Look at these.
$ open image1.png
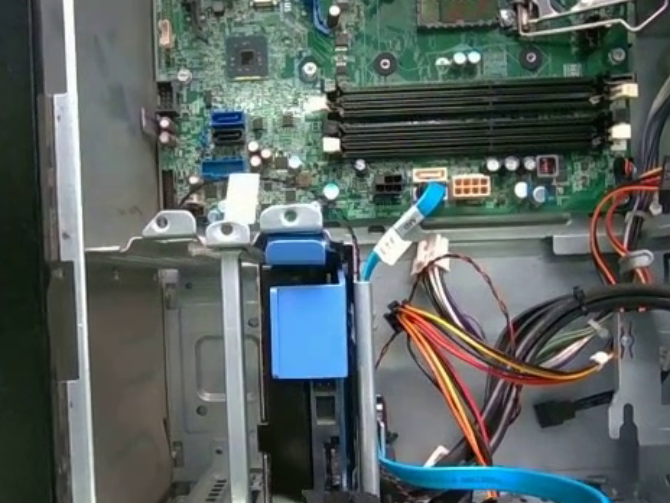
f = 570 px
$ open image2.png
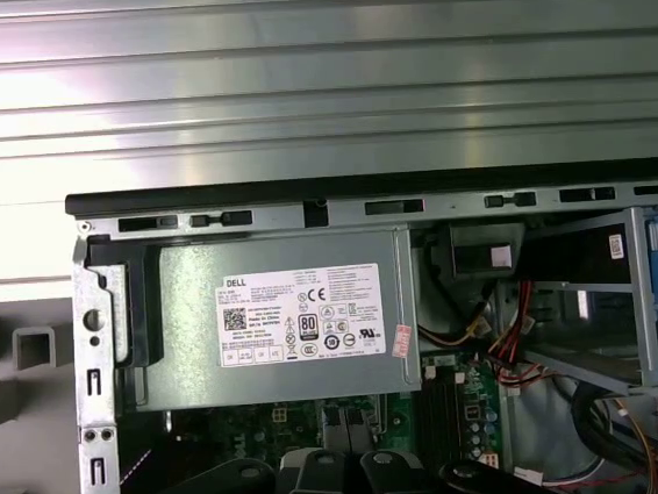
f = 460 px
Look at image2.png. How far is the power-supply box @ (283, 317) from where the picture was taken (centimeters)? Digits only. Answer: 21.5
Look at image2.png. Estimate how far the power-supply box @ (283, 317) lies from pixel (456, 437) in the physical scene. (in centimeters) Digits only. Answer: 21.0
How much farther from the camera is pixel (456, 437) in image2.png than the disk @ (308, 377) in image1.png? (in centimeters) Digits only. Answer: 18.9
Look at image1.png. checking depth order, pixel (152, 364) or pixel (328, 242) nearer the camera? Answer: pixel (328, 242)
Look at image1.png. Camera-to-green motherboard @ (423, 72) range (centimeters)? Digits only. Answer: 30.7
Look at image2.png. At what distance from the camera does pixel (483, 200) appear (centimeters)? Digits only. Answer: 21.5
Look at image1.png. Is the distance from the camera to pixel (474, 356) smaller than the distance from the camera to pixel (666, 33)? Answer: yep
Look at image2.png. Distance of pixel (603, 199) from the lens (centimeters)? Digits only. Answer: 21.9
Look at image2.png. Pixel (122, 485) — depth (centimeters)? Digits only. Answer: 19.5
